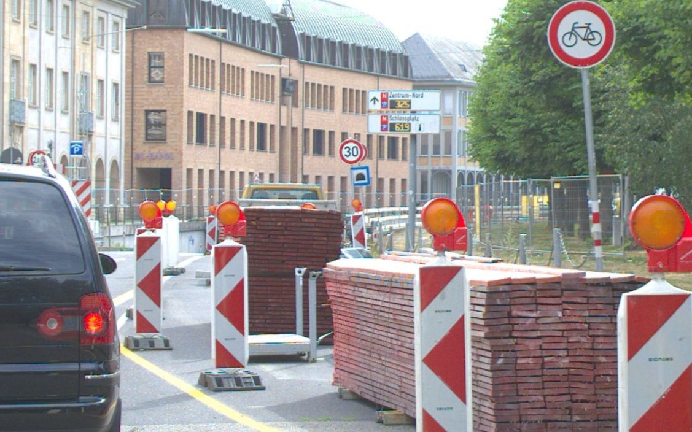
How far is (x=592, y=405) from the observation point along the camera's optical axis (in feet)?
39.3

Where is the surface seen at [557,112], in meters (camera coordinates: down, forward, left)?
(-3.47, 70.99, -7.15)

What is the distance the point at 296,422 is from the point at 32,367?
16.6 ft

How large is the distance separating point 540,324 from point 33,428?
339 centimetres

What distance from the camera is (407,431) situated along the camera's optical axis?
1402cm

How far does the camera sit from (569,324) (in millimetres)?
11936

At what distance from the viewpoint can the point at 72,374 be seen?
9.92 m

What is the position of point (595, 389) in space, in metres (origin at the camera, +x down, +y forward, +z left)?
(0.98, 11.86, -1.41)

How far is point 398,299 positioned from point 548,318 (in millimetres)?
3081

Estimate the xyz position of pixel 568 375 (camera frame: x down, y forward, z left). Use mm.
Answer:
(899, 11941, -1263)

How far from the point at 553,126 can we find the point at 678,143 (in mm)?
20520

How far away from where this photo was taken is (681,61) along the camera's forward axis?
42.2m

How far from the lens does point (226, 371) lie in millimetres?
17411

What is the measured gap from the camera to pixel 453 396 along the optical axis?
11.3 meters

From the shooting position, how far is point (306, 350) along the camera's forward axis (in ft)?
65.3

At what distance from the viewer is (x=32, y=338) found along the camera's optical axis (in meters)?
9.72

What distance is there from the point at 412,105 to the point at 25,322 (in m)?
42.1

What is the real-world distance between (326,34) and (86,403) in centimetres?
798
